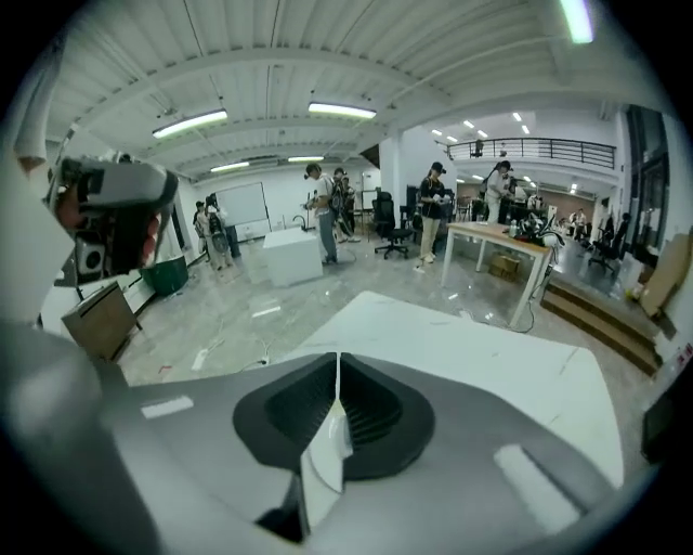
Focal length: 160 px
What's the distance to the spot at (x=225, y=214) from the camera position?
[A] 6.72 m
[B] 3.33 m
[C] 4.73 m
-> [B] 3.33 m
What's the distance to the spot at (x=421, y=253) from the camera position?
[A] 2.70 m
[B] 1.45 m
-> [A] 2.70 m
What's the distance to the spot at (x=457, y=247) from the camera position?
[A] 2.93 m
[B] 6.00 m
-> [A] 2.93 m
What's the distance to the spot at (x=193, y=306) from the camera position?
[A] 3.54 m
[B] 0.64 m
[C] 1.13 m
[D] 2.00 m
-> [D] 2.00 m
